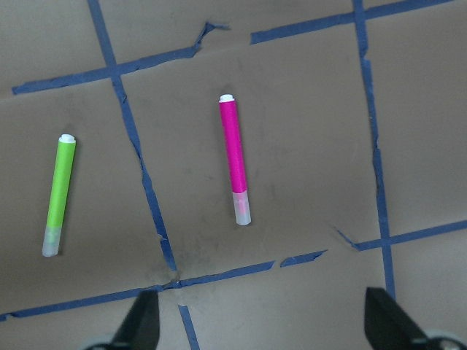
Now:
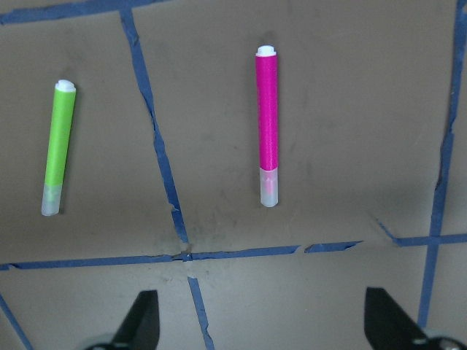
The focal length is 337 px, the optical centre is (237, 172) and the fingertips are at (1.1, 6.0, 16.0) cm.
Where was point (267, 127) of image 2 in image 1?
[234, 157]
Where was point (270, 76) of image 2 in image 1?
[232, 117]
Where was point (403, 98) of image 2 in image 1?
[335, 125]
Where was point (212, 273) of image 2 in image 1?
[201, 298]
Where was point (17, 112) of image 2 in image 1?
[23, 165]
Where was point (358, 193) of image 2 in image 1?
[316, 207]
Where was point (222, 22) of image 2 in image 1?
[191, 80]
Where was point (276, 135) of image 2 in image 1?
[242, 163]
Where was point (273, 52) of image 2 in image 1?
[232, 98]
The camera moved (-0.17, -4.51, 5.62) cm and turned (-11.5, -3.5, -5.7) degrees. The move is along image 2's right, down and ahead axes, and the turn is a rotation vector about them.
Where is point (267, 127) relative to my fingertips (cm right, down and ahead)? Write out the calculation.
Same point in image 1: (234, 157)
Lens distortion: small
Corrected for the turn = (234, 157) rotated by (11.5, 3.5, 5.7) degrees = (260, 89)
Shift in y = 89 - 127 = -38 px
Pixels from centre = 89 - 172 = -83 px
Depth = (focal length * move down - pixels from centre * move ahead) / shift = (337 * (-4.51) - (-83) * 5.62) / (-38) = (-1519.87 - (-466.46)) / (-38) = -1053.41 / (-38) = 27.7 cm
Right of the camera = (x - centre x) * depth / focal length = (267 - 237) * 27.7 / 337 = 2.5 cm
Down from the camera = (y - centre y) * depth / focal length = (127 - 172) * 27.7 / 337 = -3.7 cm
From the fingertips = (right, down, depth) - fingertips = (2.5, -3.7, 27.7) - (1.1, 6.0, 16.0) = (1.4, -9.7, 11.7) cm
Is that point where the fingertips would close? no
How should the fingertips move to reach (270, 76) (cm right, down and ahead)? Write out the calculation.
Same point in image 1: (232, 117)
Lens distortion: small
Corrected for the turn = (232, 117) rotated by (11.5, 3.5, 5.7) degrees = (262, 45)
Shift in y = 45 - 76 = -31 px
Pixels from centre = 45 - 172 = -127 px
Depth = (focal length * move down - pixels from centre * move ahead) / shift = (337 * (-4.51) - (-127) * 5.62) / (-31) = (-1519.87 - (-713.74)) / (-31) = -806.13 / (-31) = 26.0 cm
Right of the camera = (x - centre x) * depth / focal length = (270 - 237) * 26.0 / 337 = 2.5 cm
Down from the camera = (y - centre y) * depth / focal length = (76 - 172) * 26.0 / 337 = -7.4 cm
From the fingertips = (right, down, depth) - fingertips = (2.5, -7.4, 26.0) - (1.1, 6.0, 16.0) = (1.4, -13.4, 10.0) cm
Is that point where the fingertips would close? no
